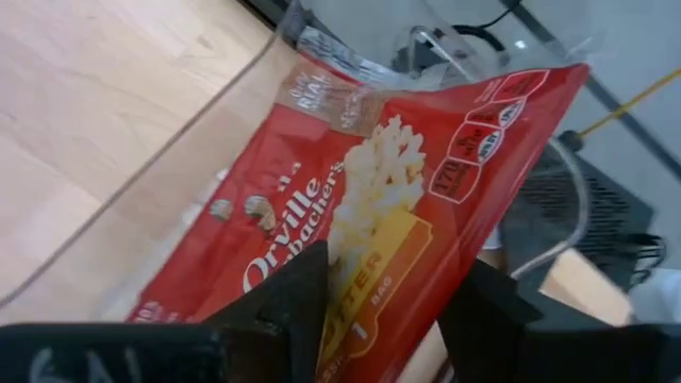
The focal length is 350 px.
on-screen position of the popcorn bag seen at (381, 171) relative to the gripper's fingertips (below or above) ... Above
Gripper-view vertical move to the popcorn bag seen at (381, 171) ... Up
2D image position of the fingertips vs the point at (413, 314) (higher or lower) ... Higher
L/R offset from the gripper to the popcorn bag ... 0.002 meters right
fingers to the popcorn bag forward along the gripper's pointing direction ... 0.007 meters
